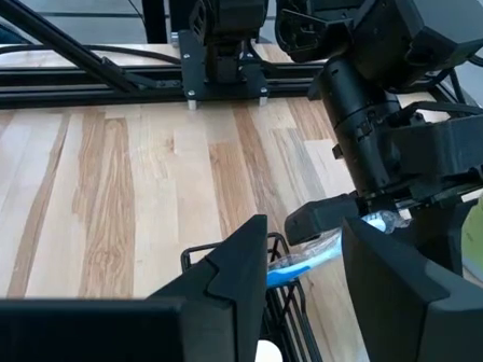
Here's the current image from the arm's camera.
The caddy near (278,310) lies ahead of the gripper tips, along the gripper axis, by 15 cm.
To line the gripper up with the caddy near (278,310), it should move 0 cm left and 17 cm down.
